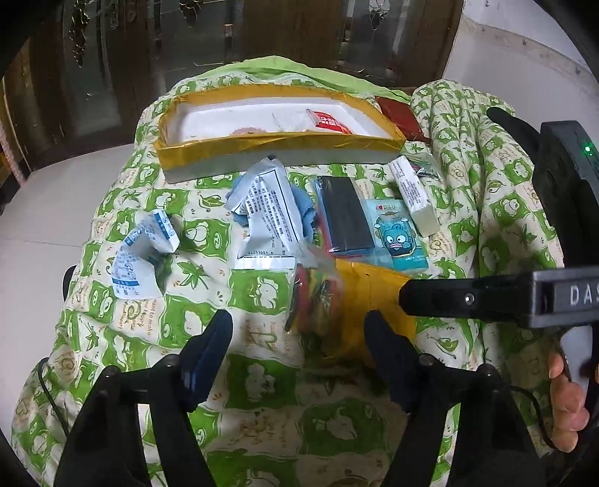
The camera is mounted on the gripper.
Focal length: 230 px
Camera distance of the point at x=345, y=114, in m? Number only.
0.350

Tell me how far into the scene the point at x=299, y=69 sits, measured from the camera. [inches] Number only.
16.3

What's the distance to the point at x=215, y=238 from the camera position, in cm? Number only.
17.7

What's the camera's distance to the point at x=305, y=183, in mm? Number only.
232

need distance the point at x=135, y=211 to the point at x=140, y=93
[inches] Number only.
51.1

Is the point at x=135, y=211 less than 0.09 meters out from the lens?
no

